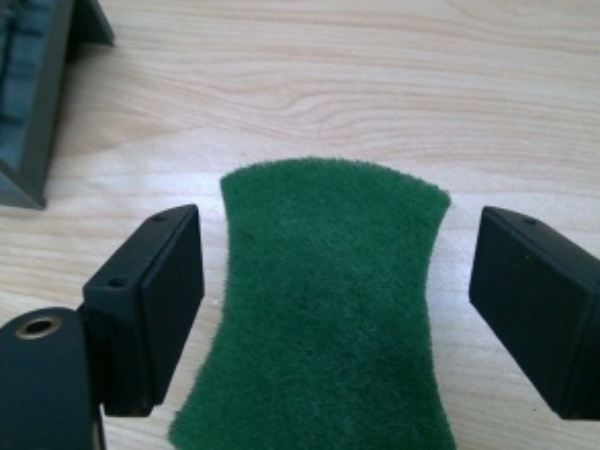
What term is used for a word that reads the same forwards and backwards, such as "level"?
Such a word is called a palindrome.

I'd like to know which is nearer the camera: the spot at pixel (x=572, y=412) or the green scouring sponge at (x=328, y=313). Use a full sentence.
In the depth comparison of the spot at pixel (x=572, y=412) and the green scouring sponge at (x=328, y=313), the closer one is the spot at pixel (x=572, y=412).

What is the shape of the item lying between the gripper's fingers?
It is roughly an hourglass shape, with sides that curve inward and a rounded top edge.

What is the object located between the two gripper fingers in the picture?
It is a scouring pad with a fibrous surface.

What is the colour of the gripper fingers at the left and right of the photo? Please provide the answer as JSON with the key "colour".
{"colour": "black"}

